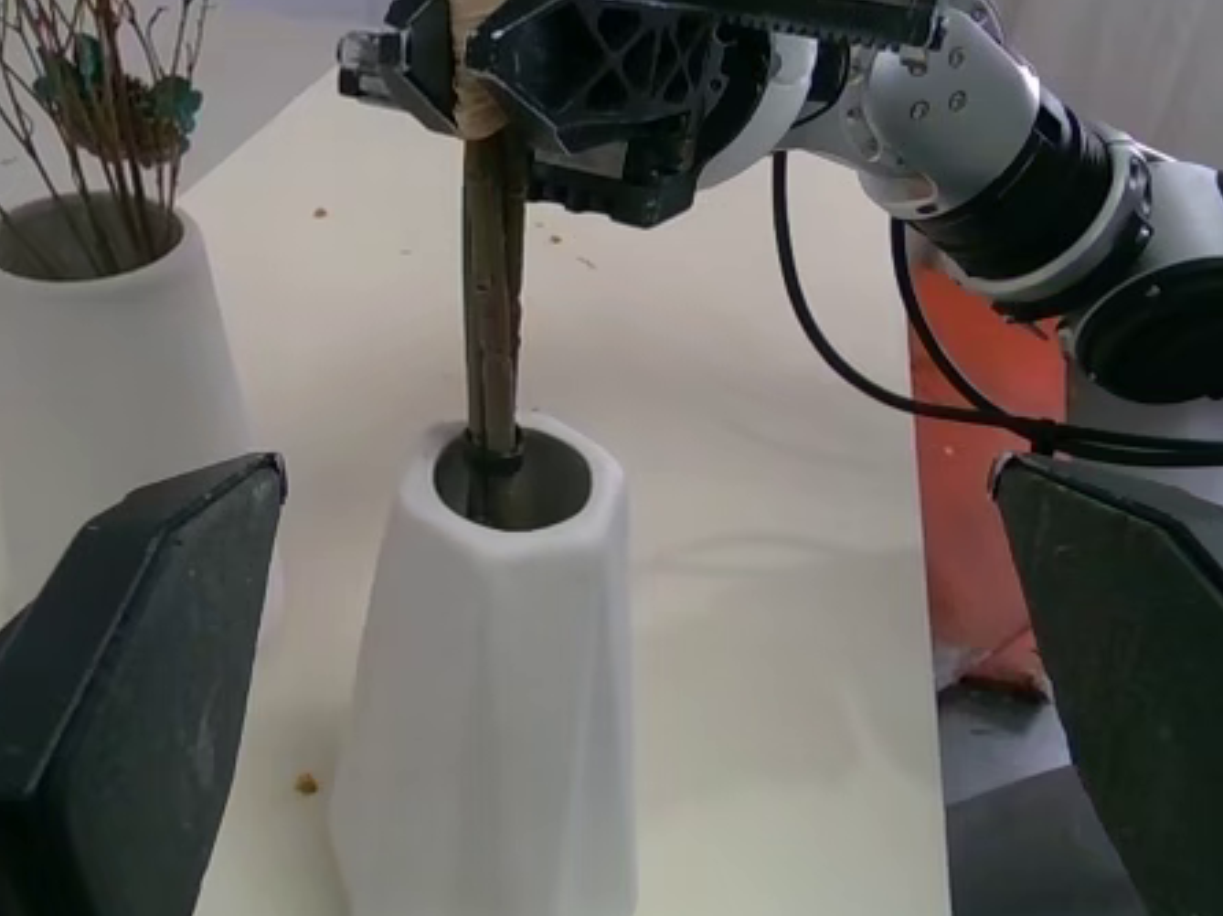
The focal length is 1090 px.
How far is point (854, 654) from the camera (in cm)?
35.3
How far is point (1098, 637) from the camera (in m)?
0.085
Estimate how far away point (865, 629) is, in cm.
36.2
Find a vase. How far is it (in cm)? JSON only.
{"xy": [486, 788], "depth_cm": 21.8}
